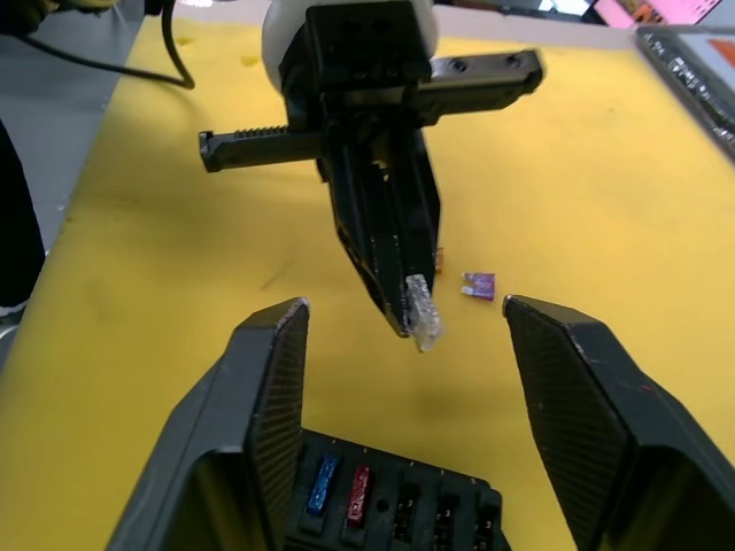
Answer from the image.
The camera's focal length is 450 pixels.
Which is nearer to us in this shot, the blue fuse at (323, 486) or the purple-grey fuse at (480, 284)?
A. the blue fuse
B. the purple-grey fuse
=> A.
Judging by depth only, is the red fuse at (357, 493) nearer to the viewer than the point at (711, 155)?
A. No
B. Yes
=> B.
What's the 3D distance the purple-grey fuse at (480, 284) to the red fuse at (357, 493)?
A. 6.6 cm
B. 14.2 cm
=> B.
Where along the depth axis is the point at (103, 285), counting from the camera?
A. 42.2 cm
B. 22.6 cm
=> B.
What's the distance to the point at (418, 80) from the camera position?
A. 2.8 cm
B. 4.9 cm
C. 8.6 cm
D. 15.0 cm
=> D.
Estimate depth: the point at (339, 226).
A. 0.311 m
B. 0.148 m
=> B.
